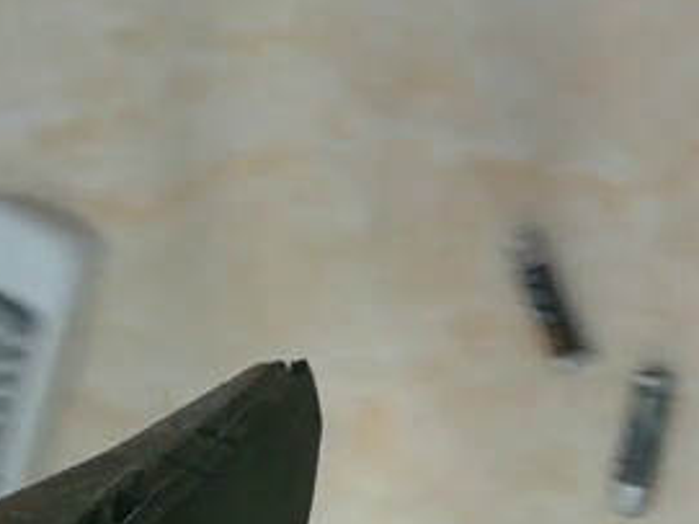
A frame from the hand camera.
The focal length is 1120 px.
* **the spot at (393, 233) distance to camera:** 36.0 cm
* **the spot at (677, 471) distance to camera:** 31.8 cm
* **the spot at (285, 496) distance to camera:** 14.1 cm
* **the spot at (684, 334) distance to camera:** 31.5 cm
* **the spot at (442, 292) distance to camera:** 35.3 cm
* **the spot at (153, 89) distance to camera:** 40.2 cm
